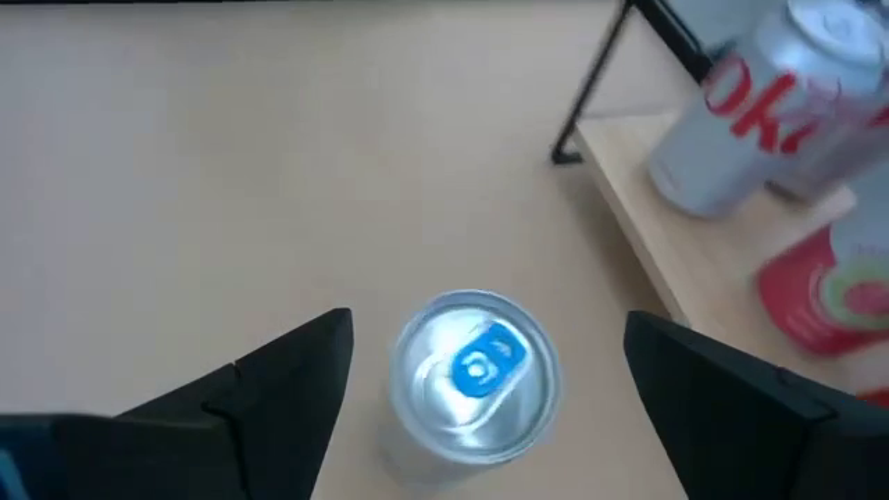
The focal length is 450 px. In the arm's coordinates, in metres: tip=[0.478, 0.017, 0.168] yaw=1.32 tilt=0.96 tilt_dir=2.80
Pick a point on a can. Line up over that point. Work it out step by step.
Can: at (472, 374)
Spot straight below the gripper: (470, 374)
Offset right in the image ≈ 0.001 m
Offset up in the image ≈ 0.000 m
Image right, in the arm's axes = (cos(yaw), sin(yaw)) = (cos(1.32), sin(1.32)) = (0.248, 0.969)
Image up, in the arm's axes = (-sin(yaw), cos(yaw)) = (-0.969, 0.248)
Move = offset right × image right + offset up × image up = 0.001 × (0.248, 0.969) + 0.000 × (-0.969, 0.248) = (0.000, 0.001) m
Goal = tip + move = (0.478, 0.017) + (0.000, 0.001) = (0.478, 0.018) m
Distance to move = √(0.000² + 0.001²) = 0.001 m
Lined up before the move (within 0.02 m)? 0.001 < 0.02, so yes
